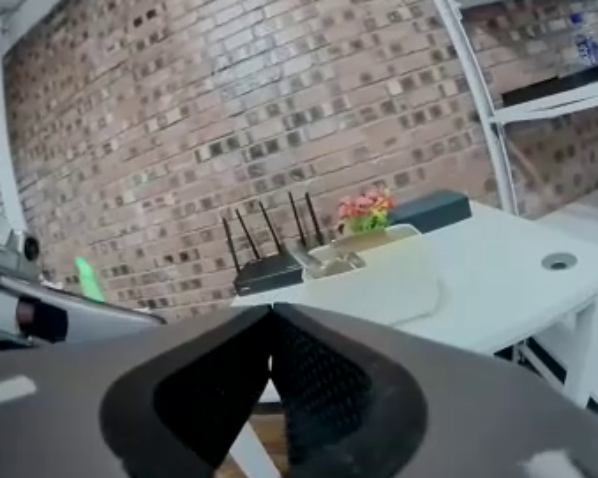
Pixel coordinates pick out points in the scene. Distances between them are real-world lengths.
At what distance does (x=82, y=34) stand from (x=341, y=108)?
128.0 cm

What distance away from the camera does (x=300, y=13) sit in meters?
0.705

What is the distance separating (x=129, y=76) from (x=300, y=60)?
2.359 feet

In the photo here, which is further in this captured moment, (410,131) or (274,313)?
(410,131)

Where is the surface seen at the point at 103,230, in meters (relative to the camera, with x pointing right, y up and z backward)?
(-0.894, 0.003, -1.053)

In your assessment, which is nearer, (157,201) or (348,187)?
(348,187)

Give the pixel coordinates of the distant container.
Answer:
(360,246)

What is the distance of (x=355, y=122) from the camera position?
2.653 feet

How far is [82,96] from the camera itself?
871 millimetres

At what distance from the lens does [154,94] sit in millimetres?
842

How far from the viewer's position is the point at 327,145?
84.1 centimetres

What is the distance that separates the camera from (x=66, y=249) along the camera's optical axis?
1.127 m

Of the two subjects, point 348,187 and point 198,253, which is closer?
point 348,187

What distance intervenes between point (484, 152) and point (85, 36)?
1764 millimetres

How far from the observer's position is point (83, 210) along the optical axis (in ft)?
3.411

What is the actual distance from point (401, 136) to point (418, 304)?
0.602 metres

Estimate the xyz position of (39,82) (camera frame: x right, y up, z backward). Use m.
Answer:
(-1.382, 0.754, -0.865)

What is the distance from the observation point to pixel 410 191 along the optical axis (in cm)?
85.8
